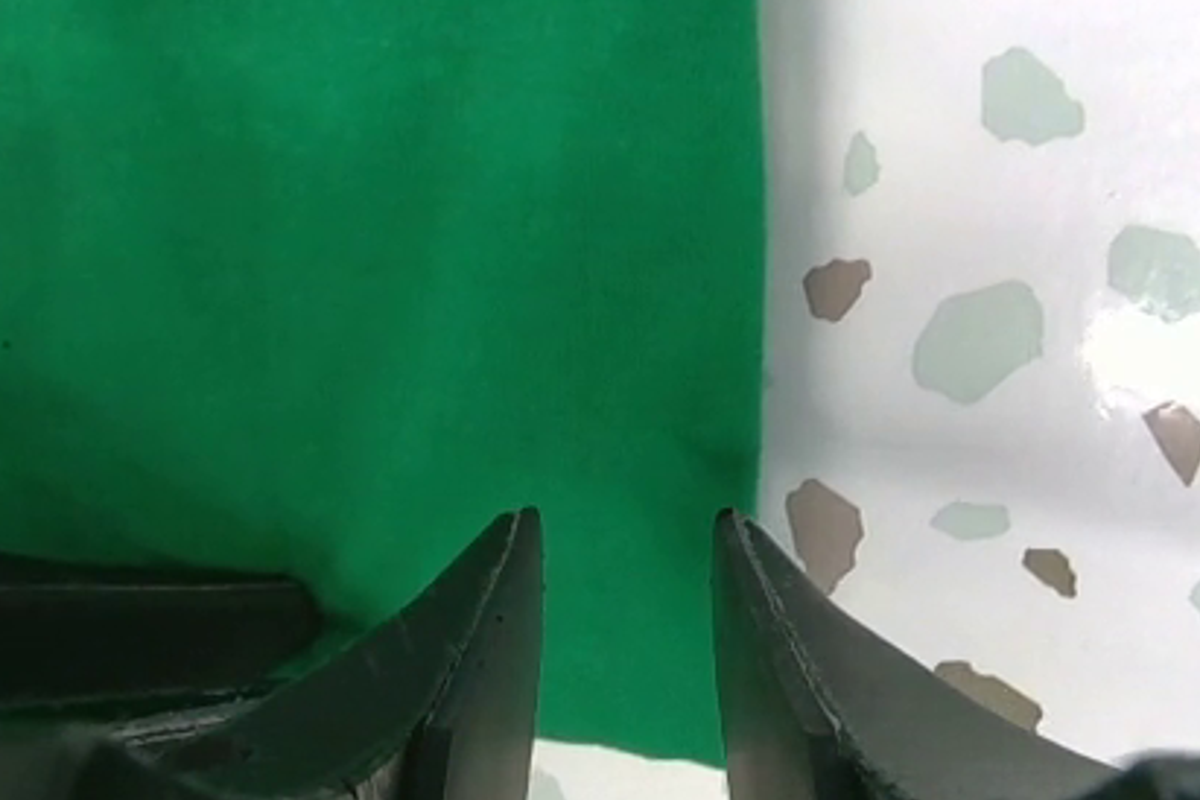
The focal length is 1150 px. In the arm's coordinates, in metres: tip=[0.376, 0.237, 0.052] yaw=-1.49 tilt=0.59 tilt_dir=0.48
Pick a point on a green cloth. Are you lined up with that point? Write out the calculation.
Green cloth: at (217, 94)
Going straight down, the gripper lands at: (677, 454)
Offset right in the image ≈ -0.072 m
Offset up in the image ≈ 0.053 m
Image right, in the arm's axes = (cos(yaw), sin(yaw)) = (cos(-1.49), sin(-1.49)) = (0.081, -0.997)
Image up, in the arm's axes = (-sin(yaw), cos(yaw)) = (0.997, 0.081)
Move = offset right * image right + offset up * image up = -0.072 * (0.081, -0.997) + 0.053 * (0.997, 0.081) = (0.047, 0.076) m
Target = tip + move = (0.376, 0.237) + (0.047, 0.076) = (0.423, 0.313) m
Distance to move = sqrt(0.047^2 + 0.076^2) = 0.089 m
Lined up (within 0.02 m)? 0.089 >= 0.02, so no
